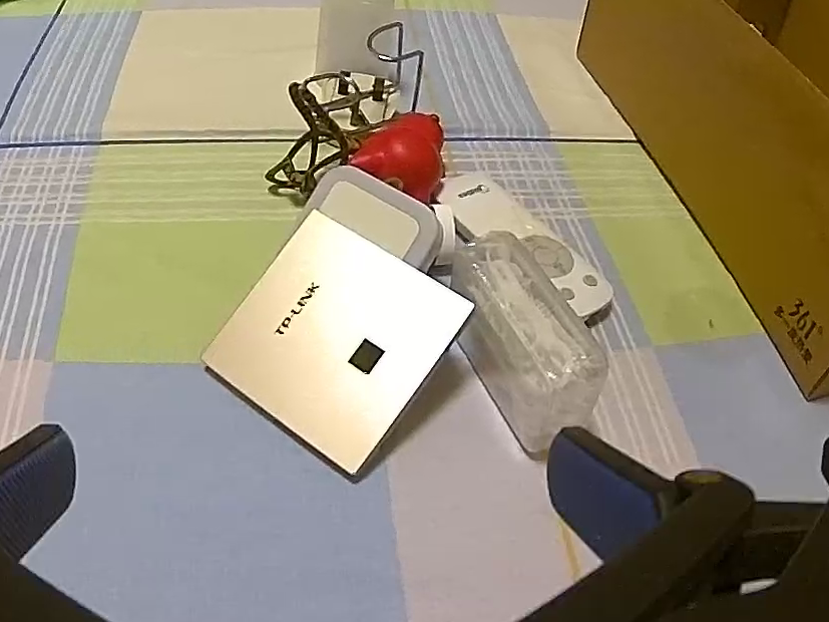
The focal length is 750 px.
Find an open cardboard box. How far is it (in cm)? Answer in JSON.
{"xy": [825, 176], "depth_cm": 30.4}
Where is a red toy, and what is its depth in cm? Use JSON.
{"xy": [401, 156], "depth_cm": 39.8}
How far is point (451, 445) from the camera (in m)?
0.31
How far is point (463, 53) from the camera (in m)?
0.56
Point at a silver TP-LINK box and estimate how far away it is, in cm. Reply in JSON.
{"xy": [339, 338], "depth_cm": 31.8}
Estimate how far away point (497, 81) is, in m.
0.53
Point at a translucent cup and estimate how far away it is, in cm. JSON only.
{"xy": [356, 27], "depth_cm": 46.6}
